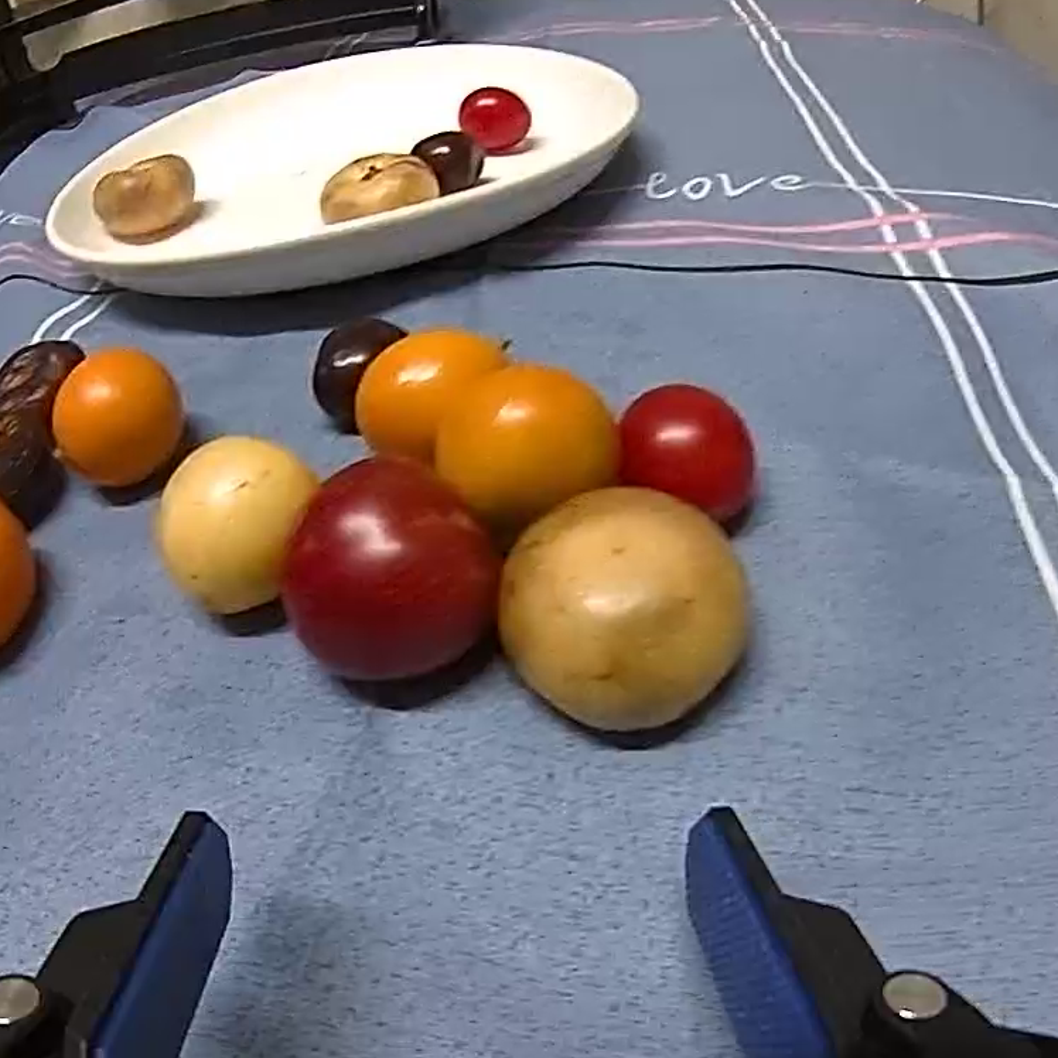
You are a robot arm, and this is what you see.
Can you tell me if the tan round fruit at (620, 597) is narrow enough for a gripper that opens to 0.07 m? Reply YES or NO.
YES
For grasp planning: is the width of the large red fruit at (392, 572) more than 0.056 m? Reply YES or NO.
NO
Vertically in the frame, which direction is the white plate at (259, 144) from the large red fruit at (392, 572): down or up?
up
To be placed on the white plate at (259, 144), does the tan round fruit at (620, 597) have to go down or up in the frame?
up
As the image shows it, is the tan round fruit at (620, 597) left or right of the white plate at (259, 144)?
right
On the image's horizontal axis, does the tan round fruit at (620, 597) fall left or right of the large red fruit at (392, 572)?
right
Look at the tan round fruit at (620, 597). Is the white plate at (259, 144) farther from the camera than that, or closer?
farther
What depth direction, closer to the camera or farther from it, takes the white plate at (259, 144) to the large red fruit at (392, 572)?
closer
